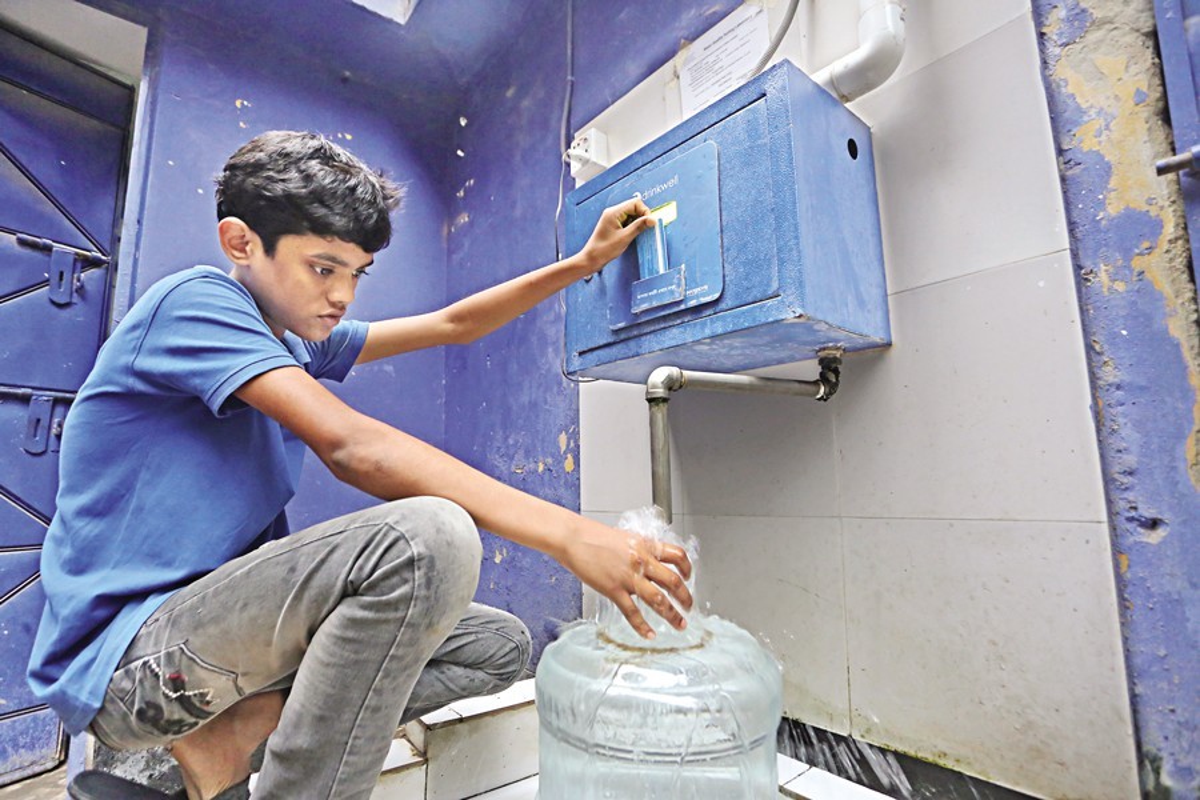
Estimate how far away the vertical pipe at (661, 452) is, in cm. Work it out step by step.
Edges: (662, 398), (666, 521)
Real span ≈ 19.8 cm
Apparent span = √((666 − 662)² + (521 − 398)²) = 123 px
Focal length ≈ 590 px
Distance = focal length × real span / apparent span = 590 × 19.8 / 123 = 95.0 cm
